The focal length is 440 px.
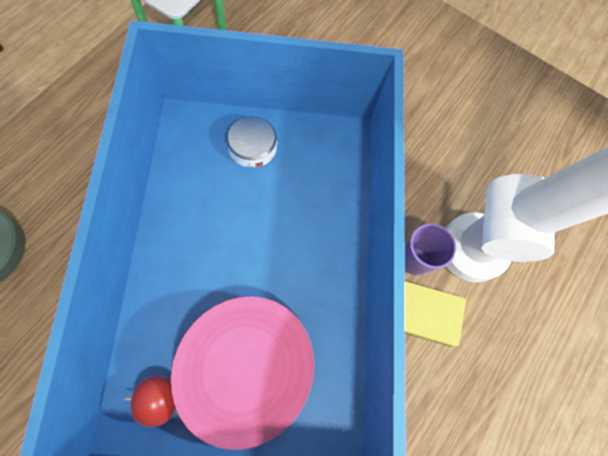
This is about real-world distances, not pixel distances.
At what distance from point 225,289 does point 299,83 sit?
1.164 ft

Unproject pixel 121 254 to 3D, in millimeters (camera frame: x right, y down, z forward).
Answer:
(-268, 38, 644)

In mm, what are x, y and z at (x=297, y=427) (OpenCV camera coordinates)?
(-9, 284, 628)

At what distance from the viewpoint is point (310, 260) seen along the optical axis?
0.71m

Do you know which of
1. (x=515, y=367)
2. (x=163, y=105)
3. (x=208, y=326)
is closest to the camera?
(x=208, y=326)

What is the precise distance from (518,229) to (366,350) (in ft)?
0.91

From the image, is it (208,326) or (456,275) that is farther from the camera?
(456,275)

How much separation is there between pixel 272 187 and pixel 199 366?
31.0 cm

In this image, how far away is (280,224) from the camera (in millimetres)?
725

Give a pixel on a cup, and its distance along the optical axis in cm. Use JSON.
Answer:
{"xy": [429, 250], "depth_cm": 70.7}

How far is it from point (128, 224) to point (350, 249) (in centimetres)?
34.7

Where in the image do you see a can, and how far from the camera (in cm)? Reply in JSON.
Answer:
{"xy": [251, 142], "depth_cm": 73.2}

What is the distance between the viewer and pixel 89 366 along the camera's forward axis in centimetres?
56.9

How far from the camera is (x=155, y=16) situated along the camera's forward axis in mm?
850

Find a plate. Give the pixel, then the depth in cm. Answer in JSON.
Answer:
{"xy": [242, 372], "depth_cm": 62.0}

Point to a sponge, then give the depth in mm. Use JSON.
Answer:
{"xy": [433, 314], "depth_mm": 671}

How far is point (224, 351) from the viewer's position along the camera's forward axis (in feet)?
2.01

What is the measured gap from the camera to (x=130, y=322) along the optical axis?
2.162 ft

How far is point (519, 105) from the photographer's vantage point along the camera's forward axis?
33.02 inches

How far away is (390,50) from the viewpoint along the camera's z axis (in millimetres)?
648

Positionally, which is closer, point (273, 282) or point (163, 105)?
point (273, 282)
